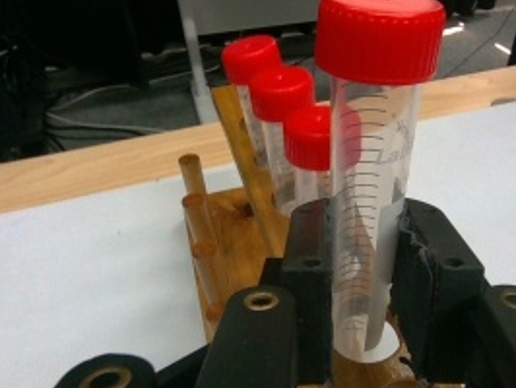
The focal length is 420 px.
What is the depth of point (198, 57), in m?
1.50
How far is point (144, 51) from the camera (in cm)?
191.6
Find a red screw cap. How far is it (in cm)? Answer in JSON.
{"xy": [379, 24], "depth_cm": 5.8}
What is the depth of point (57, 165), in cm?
35.0
